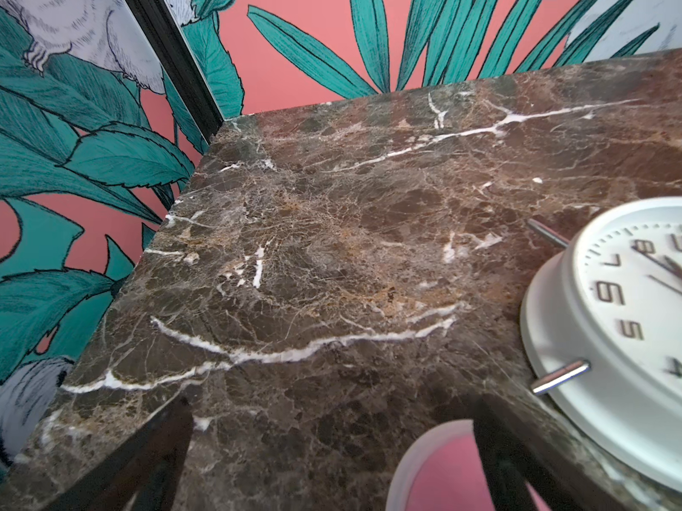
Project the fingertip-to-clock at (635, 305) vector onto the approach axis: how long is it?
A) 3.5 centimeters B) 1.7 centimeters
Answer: A) 3.5 centimeters
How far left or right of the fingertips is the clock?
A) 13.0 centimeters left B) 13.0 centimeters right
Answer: B) 13.0 centimeters right
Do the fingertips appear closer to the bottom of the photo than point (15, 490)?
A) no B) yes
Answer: A) no
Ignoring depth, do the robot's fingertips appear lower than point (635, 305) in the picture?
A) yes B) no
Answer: A) yes
